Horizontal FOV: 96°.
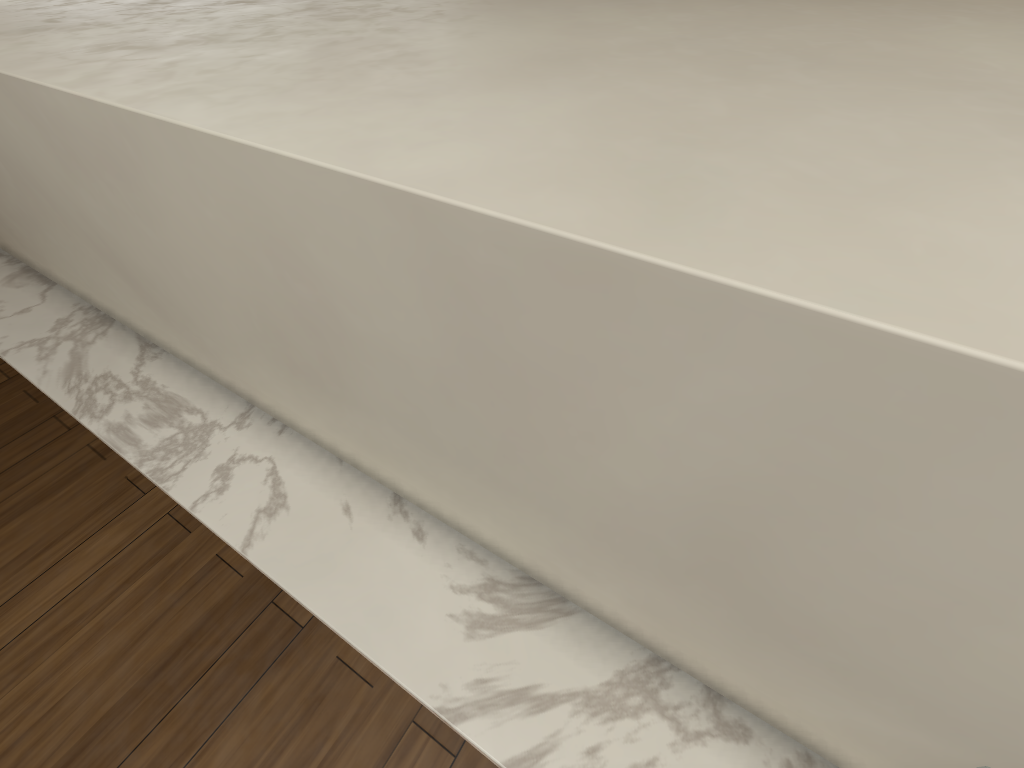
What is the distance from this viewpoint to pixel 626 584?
1.140 feet

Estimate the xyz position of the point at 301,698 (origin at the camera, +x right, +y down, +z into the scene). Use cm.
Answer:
(-52.3, 78.2, 115.4)

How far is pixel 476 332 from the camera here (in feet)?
0.82

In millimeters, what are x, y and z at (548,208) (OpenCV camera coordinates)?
(15, -74, 195)

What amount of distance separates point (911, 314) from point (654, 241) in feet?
0.27

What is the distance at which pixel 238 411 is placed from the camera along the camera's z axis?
602 millimetres

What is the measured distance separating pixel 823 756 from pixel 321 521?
48.1 cm

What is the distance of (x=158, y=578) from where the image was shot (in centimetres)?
136.5

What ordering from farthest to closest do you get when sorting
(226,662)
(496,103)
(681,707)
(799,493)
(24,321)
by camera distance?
(226,662) > (24,321) > (681,707) > (496,103) > (799,493)

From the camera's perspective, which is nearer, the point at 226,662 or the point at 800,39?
the point at 800,39

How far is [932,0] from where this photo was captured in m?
0.51

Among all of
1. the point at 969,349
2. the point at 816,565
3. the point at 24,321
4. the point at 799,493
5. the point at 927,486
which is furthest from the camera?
the point at 24,321

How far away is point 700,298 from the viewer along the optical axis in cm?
16.7

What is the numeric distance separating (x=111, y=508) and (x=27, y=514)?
26.7 centimetres

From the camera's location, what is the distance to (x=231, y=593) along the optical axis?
1331 millimetres

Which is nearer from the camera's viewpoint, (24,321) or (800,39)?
(800,39)

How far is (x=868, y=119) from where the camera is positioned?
0.26 meters

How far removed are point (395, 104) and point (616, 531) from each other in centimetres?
30.9

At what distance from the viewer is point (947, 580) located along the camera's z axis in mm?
187

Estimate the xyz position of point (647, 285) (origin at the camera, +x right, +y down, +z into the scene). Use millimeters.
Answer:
(51, -37, 175)

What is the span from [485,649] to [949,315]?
1.313 ft

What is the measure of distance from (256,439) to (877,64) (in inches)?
27.25

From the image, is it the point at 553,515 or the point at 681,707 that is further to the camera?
the point at 681,707
